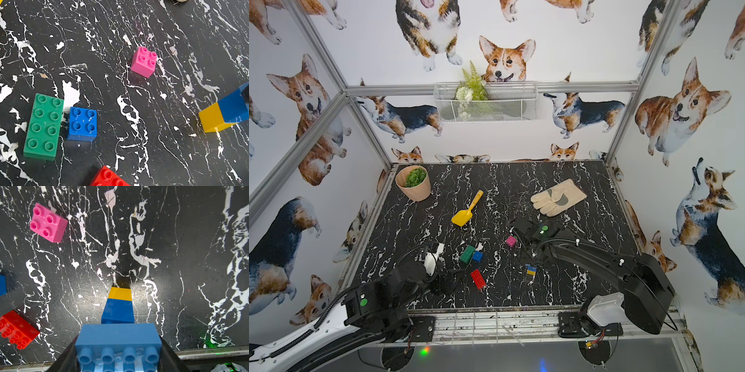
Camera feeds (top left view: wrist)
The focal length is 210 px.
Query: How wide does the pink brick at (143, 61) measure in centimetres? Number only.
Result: 3.5
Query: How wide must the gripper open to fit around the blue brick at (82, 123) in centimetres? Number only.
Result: 3.0
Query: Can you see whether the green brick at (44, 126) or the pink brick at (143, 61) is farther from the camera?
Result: pink brick
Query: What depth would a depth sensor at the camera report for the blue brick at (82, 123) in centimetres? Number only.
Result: 23.3
